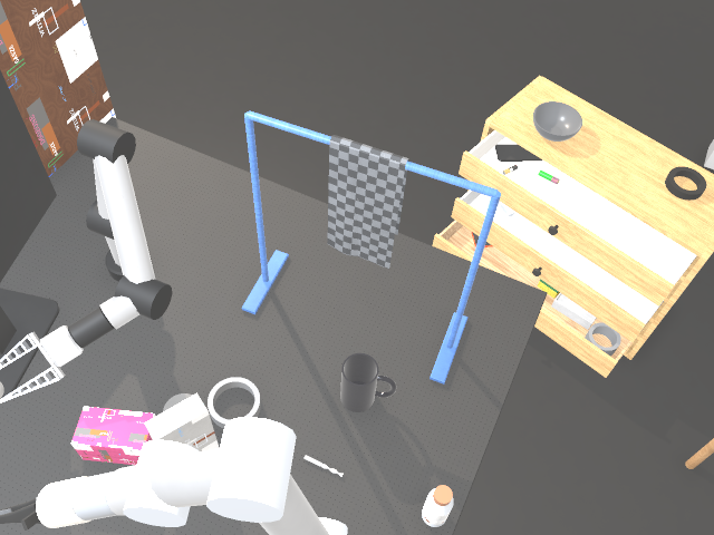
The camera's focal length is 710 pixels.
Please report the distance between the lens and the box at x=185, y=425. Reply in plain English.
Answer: Approximately 1.13m.
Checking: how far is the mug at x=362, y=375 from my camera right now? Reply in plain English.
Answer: It's 1.34m away.
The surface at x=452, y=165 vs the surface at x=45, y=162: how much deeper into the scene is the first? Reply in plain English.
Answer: 1.21m farther.
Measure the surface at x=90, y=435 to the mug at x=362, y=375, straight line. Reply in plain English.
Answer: Approximately 0.48m.
